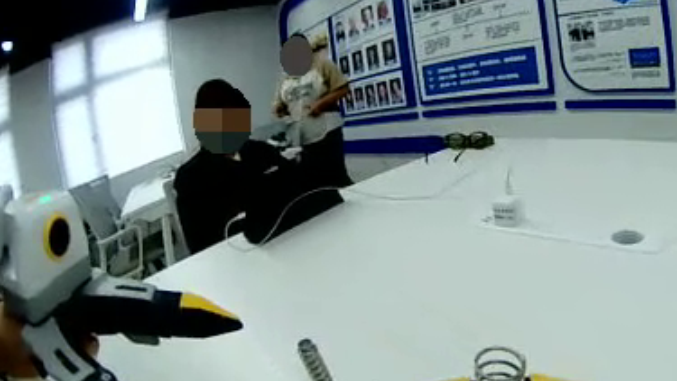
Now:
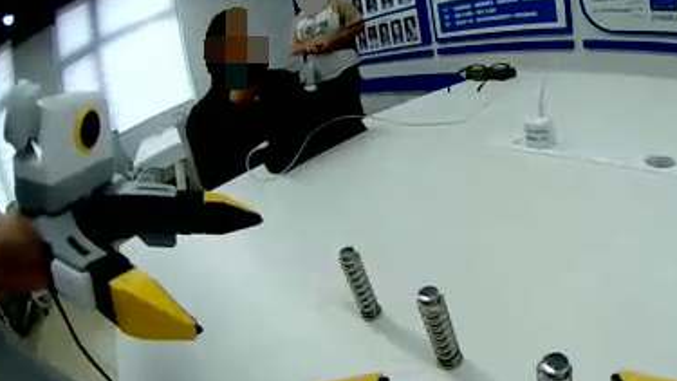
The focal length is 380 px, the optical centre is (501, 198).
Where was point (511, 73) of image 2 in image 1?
[489, 141]
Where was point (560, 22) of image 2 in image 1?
[542, 83]
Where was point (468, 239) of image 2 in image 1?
[429, 326]
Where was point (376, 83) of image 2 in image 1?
[361, 145]
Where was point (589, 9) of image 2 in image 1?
[570, 70]
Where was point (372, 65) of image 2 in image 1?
[358, 127]
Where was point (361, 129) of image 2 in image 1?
[338, 200]
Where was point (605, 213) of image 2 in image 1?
[567, 298]
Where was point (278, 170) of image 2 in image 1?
[256, 241]
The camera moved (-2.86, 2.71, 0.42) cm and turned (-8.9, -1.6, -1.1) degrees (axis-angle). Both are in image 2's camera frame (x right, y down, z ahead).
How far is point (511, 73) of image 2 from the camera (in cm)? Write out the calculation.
Same point in image 1: (489, 141)
Lens distortion: small
Corrected for the turn = (489, 141) rotated by (8.9, 1.6, 1.1) degrees = (501, 79)
Disparity in x = 501 - 511 = -10 px
Pixels from centre = 501 - 501 = 0 px
Depth = (focal length * move right - pixels from centre * move ahead) / disparity = (380 * (-2.86) - 0 * 0.42) / (-10) = (-1086.8 - 0) / (-10) = -1086.8 / (-10) = 108.7 cm
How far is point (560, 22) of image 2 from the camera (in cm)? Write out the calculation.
Same point in image 1: (542, 83)
Lens distortion: too large to triangulate
Estimated depth ~ 221.1 cm
